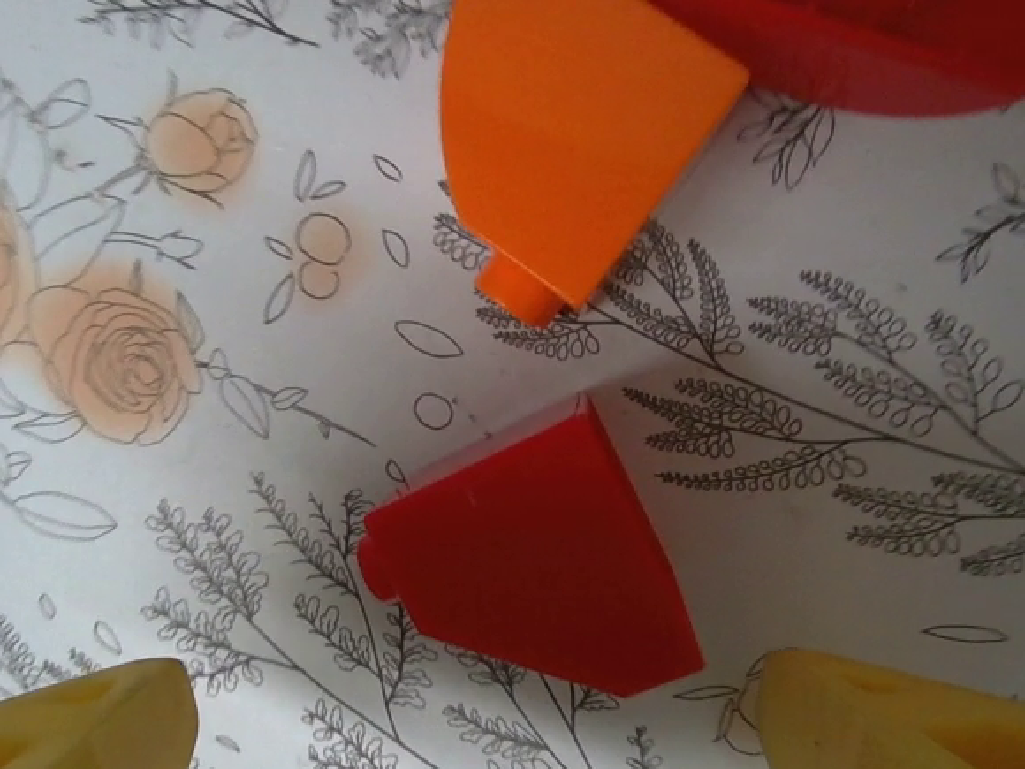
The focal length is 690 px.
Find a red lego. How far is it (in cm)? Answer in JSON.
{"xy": [523, 557], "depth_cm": 8.0}
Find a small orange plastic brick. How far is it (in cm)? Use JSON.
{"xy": [578, 105], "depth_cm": 7.1}
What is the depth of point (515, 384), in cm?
10.7
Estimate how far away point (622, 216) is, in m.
0.07
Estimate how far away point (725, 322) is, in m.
0.10
